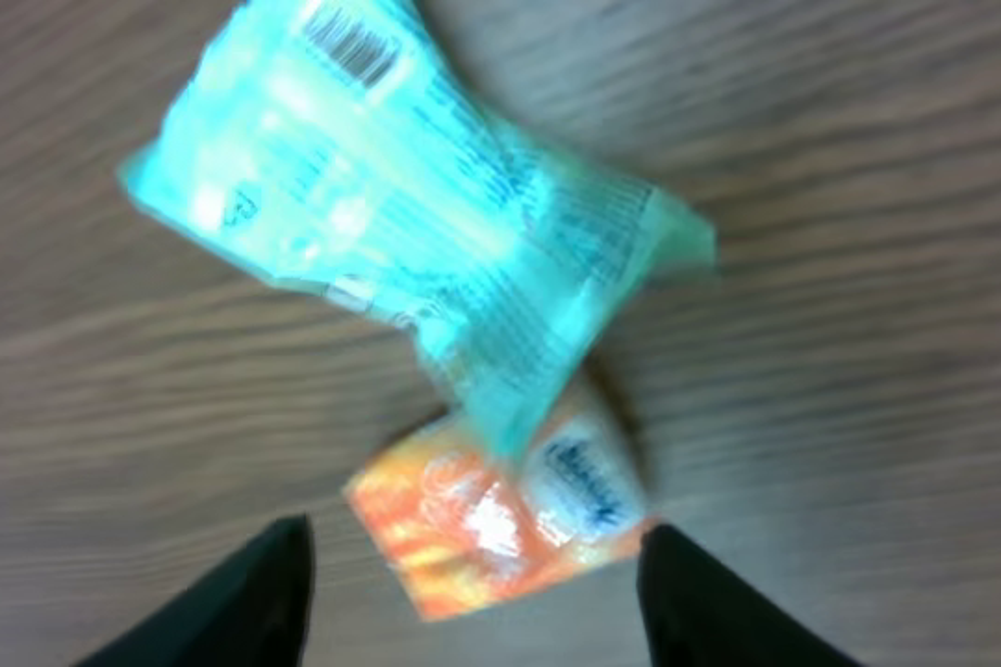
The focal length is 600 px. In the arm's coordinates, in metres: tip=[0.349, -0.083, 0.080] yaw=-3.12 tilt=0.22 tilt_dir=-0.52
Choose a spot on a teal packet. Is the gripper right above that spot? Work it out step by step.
Teal packet: at (329, 167)
Where the gripper would land: (535, 356)
Offset right in the image ≈ -0.054 m
Offset up in the image ≈ 0.054 m
Image right, in the arm's axes = (cos(yaw), sin(yaw)) = (cos(-3.12), sin(-3.12)) = (-1.000, -0.022)
Image up, in the arm's axes = (-sin(yaw), cos(yaw)) = (0.022, -1.000)
Move = offset right × image right + offset up × image up = -0.054 × (-1.000, -0.022) + 0.054 × (0.022, -1.000) = (0.055, -0.053) m
New position = tip + move = (0.349, -0.083) + (0.055, -0.053) = (0.404, -0.136) m
Length of the move = √(0.055² + (-0.053)²) = 0.076 m
Lined up (within 0.02 m)? 0.076 ≥ 0.02, so no
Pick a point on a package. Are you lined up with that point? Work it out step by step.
Package: at (490, 528)
Where the gripper would land: (535, 356)
Offset right in the image ≈ -0.009 m
Offset up in the image ≈ -0.048 m
Image right, in the arm's axes = (cos(yaw), sin(yaw)) = (cos(-3.12), sin(-3.12)) = (-1.000, -0.022)
Image up, in the arm's axes = (-sin(yaw), cos(yaw)) = (0.022, -1.000)
Move = offset right × image right + offset up × image up = -0.009 × (-1.000, -0.022) + (-0.048) × (0.022, -1.000) = (0.008, 0.048) m
New position = tip + move = (0.349, -0.083) + (0.008, 0.048) = (0.357, -0.035) m
Length of the move = √(0.008² + 0.048²) = 0.049 m
Lined up (within 0.02 m)? 0.049 ≥ 0.02, so no
